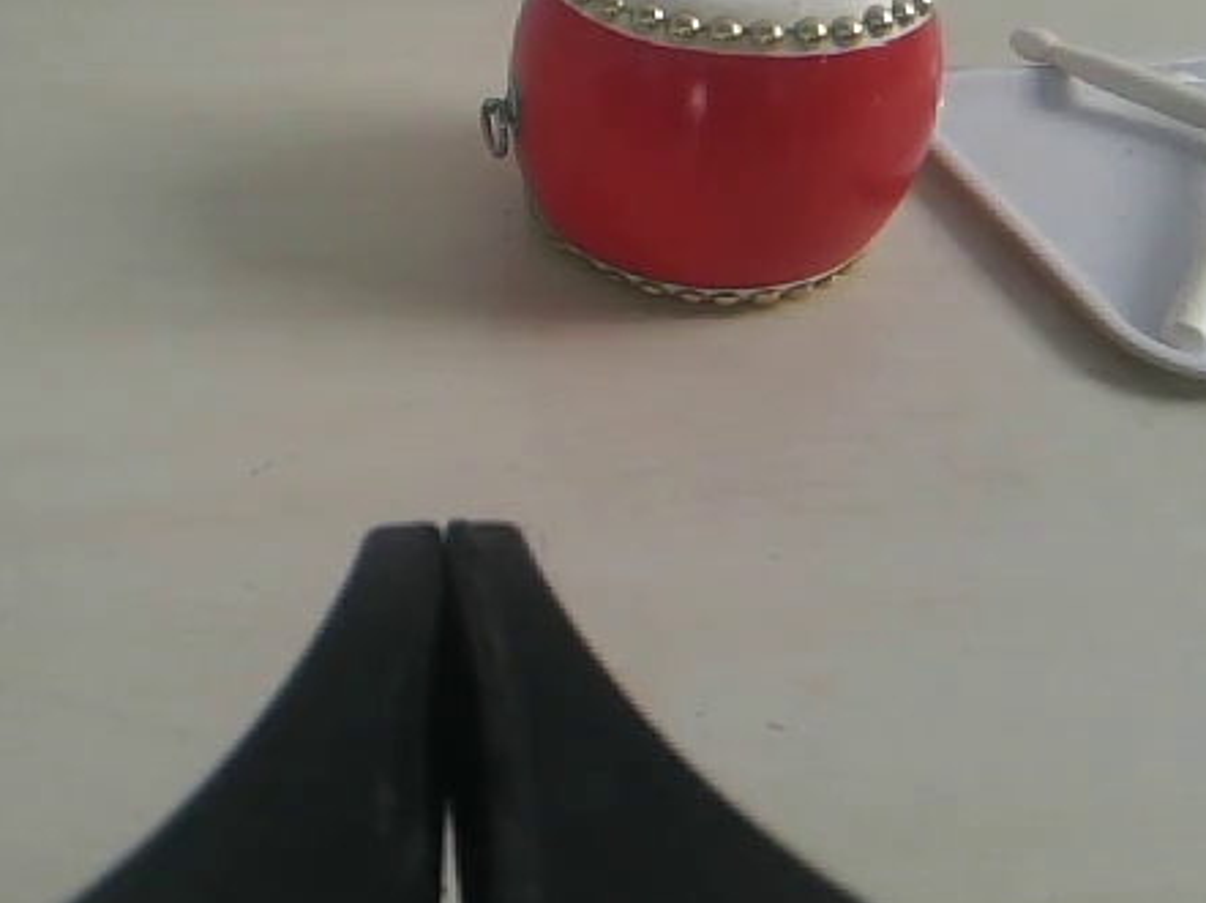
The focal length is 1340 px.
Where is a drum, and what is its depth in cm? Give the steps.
Position in the image: (716, 113)
Edge pixels: (518, 11), (920, 161)
Size in the image = √((920 − 518)² + (161 − 11)²) = 429 px
Real size ≈ 13.4 cm
Distance from the camera = focal length × real size / size in the image = 1340 × 13.4 / 429 = 41.9 cm
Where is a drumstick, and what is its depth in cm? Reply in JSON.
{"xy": [1128, 80], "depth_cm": 53.9}
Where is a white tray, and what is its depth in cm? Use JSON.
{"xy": [1103, 186], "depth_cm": 49.8}
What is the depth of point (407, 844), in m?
0.070
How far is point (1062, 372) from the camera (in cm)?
41.3
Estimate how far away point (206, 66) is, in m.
0.574
